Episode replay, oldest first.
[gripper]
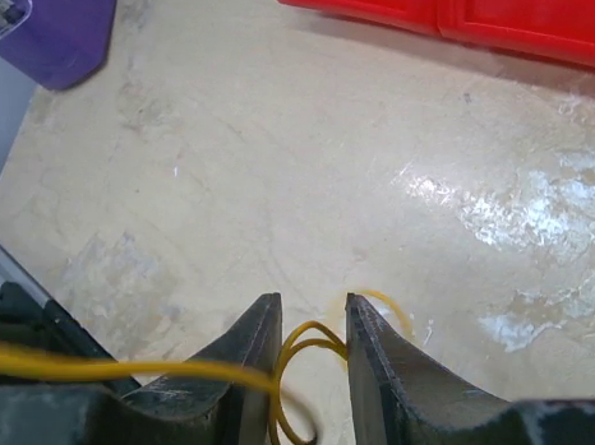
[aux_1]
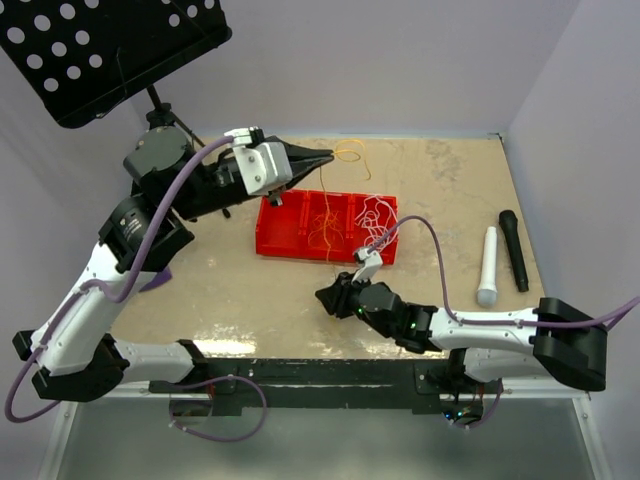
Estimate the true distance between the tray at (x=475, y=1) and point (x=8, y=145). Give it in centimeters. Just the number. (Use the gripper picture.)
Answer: 57.7
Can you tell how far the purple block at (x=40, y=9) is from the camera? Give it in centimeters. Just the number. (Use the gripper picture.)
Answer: 43.6
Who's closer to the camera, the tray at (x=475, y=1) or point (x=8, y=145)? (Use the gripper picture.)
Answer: tray at (x=475, y=1)
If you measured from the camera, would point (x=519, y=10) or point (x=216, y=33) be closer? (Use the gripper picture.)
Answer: point (x=519, y=10)
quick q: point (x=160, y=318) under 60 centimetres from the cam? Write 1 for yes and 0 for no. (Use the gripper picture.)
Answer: 1
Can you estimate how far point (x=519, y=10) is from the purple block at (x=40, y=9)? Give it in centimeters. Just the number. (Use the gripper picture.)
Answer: 39.7
